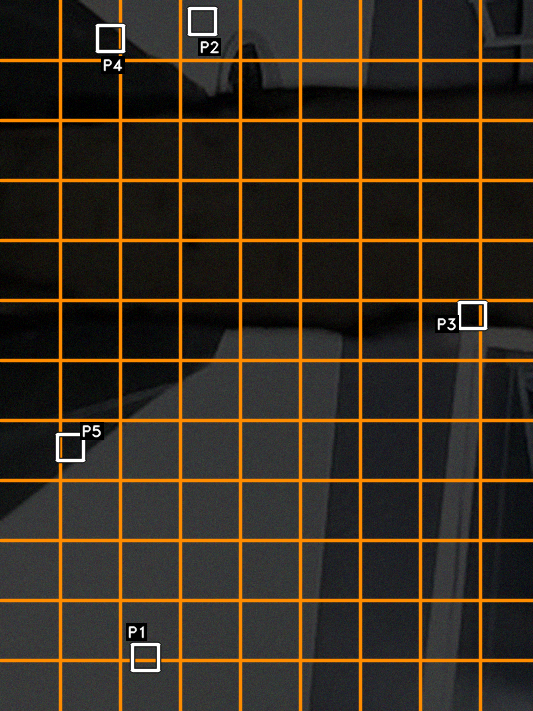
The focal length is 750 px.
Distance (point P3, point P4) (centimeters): 4.6
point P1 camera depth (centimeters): 25.9
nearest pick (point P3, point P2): point P3
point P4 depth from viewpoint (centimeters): 7.0
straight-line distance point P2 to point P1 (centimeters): 21.3
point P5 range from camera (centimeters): 7.0
